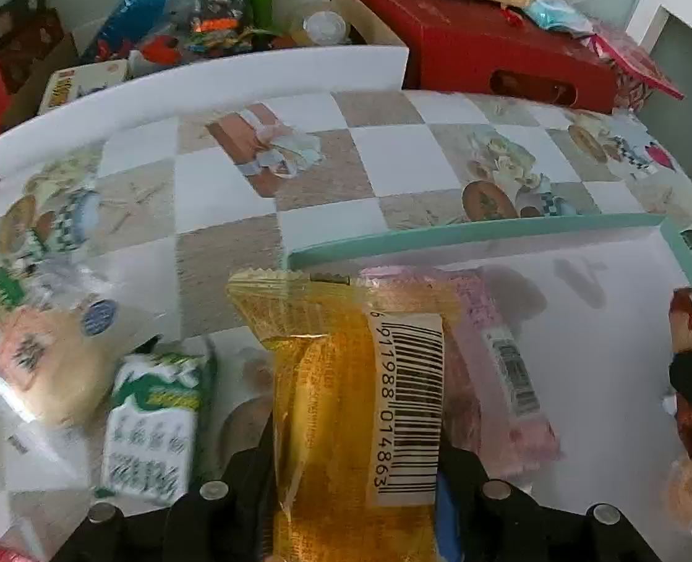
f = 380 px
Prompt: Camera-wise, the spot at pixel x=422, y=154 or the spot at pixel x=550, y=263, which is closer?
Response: spot at pixel x=550, y=263

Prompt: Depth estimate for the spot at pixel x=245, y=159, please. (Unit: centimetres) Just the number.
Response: 23.3

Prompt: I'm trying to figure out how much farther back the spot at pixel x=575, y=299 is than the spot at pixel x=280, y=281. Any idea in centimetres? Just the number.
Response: 9.4

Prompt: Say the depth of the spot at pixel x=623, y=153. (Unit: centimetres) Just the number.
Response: 29.5

